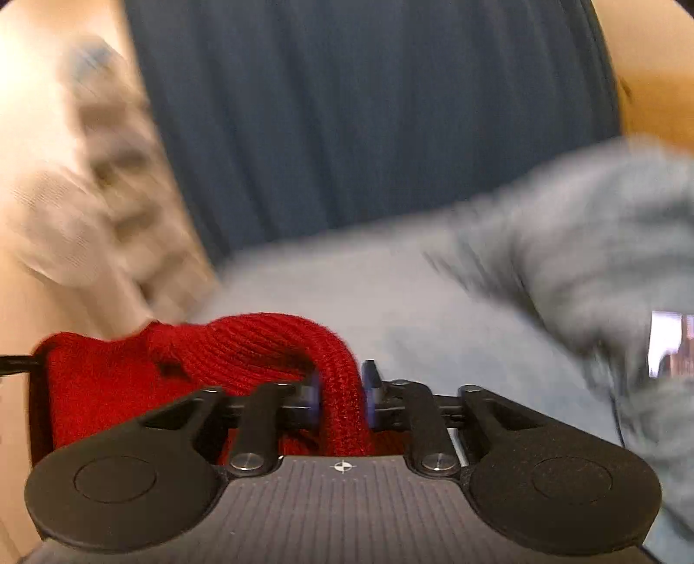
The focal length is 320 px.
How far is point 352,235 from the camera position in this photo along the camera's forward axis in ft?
4.399

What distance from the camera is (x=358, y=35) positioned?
0.929 m

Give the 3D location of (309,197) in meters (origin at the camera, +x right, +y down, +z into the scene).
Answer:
(-0.149, -0.381, 1.267)

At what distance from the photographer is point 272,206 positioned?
1288 millimetres

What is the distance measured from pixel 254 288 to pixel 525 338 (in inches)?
36.15

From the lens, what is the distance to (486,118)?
3.458 feet

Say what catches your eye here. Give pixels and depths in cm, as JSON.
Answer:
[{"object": "bed", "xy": [369, 286], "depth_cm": 96.5}]

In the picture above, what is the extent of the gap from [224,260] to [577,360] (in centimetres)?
138.1

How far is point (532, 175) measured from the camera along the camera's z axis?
1.142 metres

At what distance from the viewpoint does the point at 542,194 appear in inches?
20.40

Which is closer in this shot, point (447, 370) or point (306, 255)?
point (447, 370)

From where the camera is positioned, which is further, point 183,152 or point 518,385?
point 183,152

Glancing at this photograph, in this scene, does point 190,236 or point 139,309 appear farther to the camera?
point 190,236

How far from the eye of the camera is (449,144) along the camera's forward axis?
1.117 m

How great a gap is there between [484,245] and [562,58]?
1.109 meters

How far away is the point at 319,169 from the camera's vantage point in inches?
47.59

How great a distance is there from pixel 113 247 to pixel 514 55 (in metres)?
1.694

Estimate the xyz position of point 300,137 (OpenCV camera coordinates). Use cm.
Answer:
(-17.7, -59.4, 114.2)
